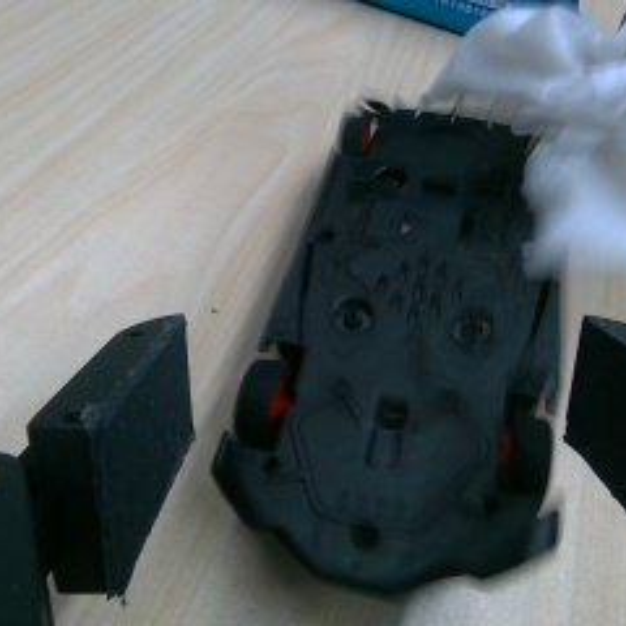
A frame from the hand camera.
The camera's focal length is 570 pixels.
Input: What's the minimum gripper opening that fits around the black plastic toy car?
a: 0.13 m
b: 0.06 m
c: 0.01 m
d: 0.03 m
Output: b
